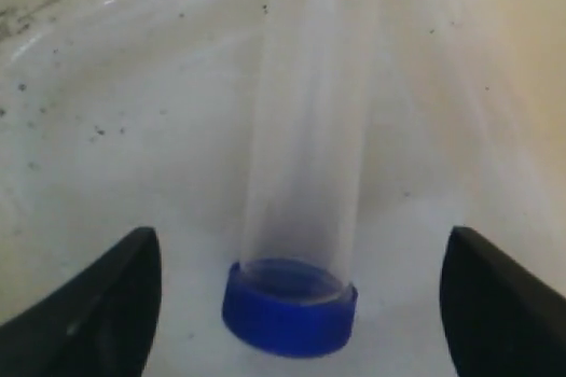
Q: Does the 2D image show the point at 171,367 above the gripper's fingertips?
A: no
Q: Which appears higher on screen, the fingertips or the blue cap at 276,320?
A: the fingertips
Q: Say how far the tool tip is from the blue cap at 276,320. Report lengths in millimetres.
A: approximately 14 millimetres
